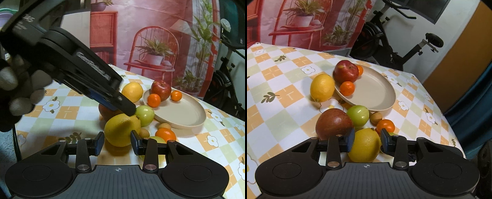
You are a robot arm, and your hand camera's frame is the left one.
In this photo, of the spot at pixel (51, 69) and the green apple @ (144, 115), the one closer to the camera is the spot at pixel (51, 69).
From where the picture was taken, the spot at pixel (22, 146) is about seventeen centimetres away.
The estimated depth of the spot at pixel (199, 72) from the camera is eighty-eight centimetres.
